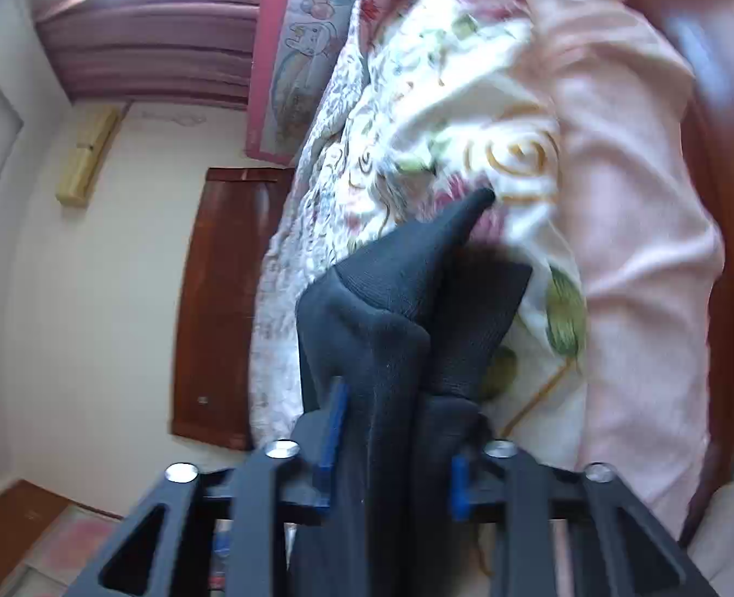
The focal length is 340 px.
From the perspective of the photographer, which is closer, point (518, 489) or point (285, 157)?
point (518, 489)

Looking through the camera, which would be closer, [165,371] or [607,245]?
[607,245]

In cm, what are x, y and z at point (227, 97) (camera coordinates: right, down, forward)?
(-107.3, -149.8, 205.0)

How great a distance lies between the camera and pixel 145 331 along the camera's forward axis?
1.864 metres

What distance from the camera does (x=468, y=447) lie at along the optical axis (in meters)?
0.082

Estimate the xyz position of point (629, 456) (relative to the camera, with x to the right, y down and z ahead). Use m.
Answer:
(0.107, 0.066, 0.096)

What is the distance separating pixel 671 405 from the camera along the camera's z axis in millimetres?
94

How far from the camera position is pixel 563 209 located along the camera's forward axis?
123 millimetres

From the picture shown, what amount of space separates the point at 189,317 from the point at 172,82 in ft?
5.690

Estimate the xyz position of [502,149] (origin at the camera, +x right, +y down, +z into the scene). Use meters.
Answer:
(0.055, -0.062, 0.121)

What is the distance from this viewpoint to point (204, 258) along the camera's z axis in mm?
1995

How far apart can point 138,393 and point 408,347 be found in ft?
7.771

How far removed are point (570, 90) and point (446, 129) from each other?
7.2 cm

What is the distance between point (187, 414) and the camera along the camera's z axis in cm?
183.9

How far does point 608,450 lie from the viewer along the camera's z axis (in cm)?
10.1

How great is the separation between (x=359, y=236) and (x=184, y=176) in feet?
7.645

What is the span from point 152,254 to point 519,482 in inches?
94.69

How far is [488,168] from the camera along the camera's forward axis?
0.406ft

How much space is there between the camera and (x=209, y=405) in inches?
73.29

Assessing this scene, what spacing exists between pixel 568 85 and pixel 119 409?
8.355 ft

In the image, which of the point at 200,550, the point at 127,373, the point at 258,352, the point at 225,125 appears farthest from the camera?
the point at 225,125

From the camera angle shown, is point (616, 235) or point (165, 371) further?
point (165, 371)

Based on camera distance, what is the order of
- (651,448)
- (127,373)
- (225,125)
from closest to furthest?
(651,448) < (127,373) < (225,125)
